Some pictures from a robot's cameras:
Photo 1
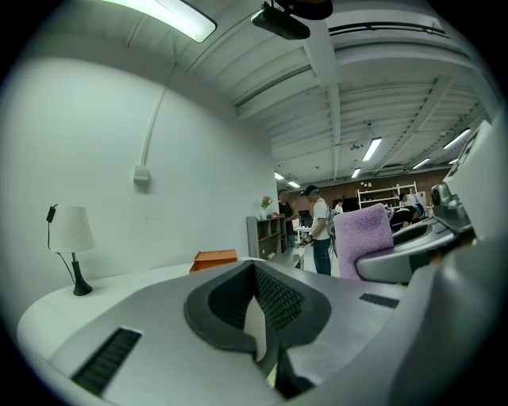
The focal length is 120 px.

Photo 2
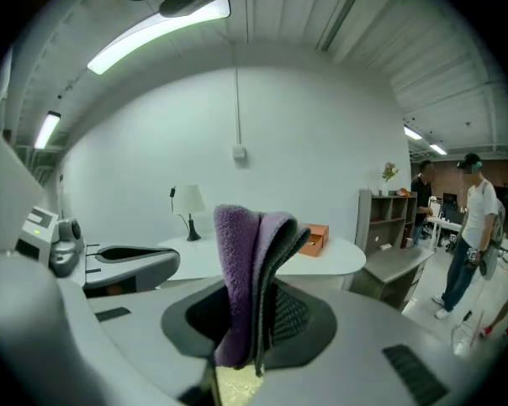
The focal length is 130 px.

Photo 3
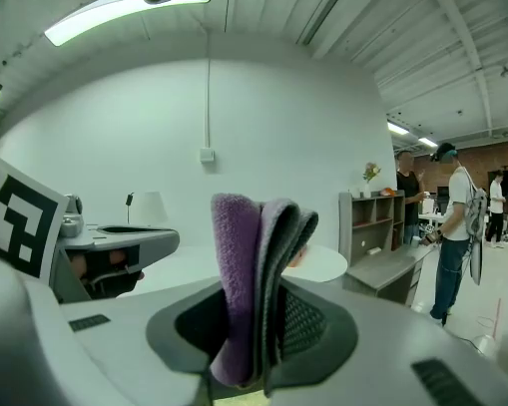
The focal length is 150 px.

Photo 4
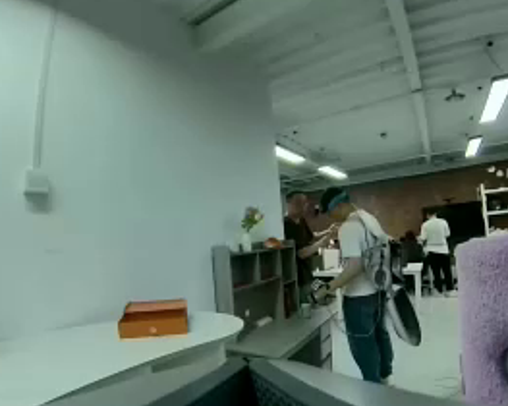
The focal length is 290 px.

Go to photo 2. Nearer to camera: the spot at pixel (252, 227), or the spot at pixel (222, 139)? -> The spot at pixel (252, 227).
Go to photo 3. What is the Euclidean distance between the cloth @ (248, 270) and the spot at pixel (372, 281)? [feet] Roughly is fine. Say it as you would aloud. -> Four feet.
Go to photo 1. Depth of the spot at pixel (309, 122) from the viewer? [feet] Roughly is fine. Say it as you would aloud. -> Six feet.
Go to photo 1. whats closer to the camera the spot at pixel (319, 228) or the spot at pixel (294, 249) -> The spot at pixel (319, 228).
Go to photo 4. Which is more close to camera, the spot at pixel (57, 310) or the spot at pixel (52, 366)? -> The spot at pixel (52, 366).
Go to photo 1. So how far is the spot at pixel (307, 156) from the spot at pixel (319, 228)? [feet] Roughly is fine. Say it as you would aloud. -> Eight feet.
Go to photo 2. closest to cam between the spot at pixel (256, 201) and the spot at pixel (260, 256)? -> The spot at pixel (260, 256).
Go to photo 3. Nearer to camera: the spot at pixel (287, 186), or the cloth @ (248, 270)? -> The cloth @ (248, 270).
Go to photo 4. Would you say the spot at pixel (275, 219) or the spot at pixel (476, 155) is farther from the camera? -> The spot at pixel (476, 155).
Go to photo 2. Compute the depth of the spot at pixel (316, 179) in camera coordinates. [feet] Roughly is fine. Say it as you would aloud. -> Three feet.
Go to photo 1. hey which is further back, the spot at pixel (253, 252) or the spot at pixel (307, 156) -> The spot at pixel (307, 156).
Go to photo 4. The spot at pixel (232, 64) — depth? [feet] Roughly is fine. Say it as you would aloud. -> Seven feet.
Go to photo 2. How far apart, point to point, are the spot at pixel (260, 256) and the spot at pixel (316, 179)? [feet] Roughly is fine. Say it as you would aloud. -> Three feet.
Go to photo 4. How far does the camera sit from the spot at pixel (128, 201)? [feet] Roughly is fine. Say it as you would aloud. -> Four feet.
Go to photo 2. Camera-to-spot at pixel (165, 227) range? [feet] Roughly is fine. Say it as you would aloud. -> Three feet.
